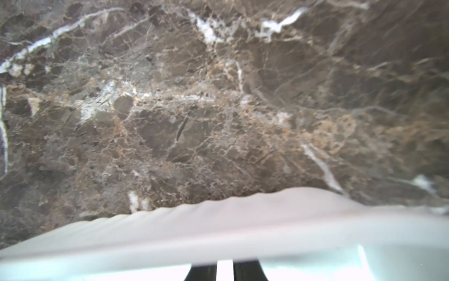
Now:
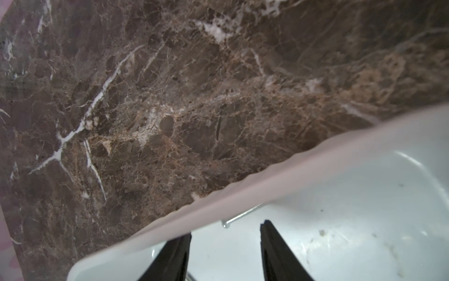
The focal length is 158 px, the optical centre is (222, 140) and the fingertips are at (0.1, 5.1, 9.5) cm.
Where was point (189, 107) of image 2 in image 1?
[156, 95]
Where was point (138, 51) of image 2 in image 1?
[114, 12]
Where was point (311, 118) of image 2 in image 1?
[274, 148]
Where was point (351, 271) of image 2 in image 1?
out of view
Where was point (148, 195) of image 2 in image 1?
[71, 181]
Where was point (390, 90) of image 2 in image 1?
[341, 145]
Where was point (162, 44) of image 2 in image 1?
[145, 18]
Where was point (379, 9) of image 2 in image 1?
[347, 74]
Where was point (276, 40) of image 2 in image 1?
[261, 64]
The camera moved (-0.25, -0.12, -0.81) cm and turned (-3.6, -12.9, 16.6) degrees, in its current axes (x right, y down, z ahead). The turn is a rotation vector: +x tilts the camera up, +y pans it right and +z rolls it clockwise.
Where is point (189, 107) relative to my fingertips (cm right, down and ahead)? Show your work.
Match in image 1: (156, 95)
Lens distortion: small
Corrected for the turn = (156, 95) rotated by (3.6, 12.9, -16.6) degrees = (183, 103)
Shift in x = 183 - 189 = -6 px, too small to triangulate
Depth by eye ~ 12.9 cm
Right of the camera = (x - centre x) * depth / focal length = (189 - 222) * 12.9 / 158 = -2.7 cm
Down from the camera = (y - centre y) * depth / focal length = (107 - 140) * 12.9 / 158 = -2.7 cm
From the fingertips = (right, down, depth) - fingertips = (-2.7, -2.7, 12.9) - (0.1, 5.1, 9.5) = (-2.8, -7.8, 3.4) cm
Between the fingers? no
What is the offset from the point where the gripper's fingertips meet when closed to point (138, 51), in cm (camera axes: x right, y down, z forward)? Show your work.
Match in image 1: (114, 12)
Lens distortion: small, but non-square pixels can throw off triangulation
Depth by eye ~ 14.2 cm
Right of the camera ~ -7.6 cm
Down from the camera ~ -7.5 cm
From the fingertips = (right, down, depth) - fingertips = (-7.6, -7.5, 14.2) - (0.1, 5.1, 9.5) = (-7.7, -12.6, 4.7) cm
Between the fingers? no
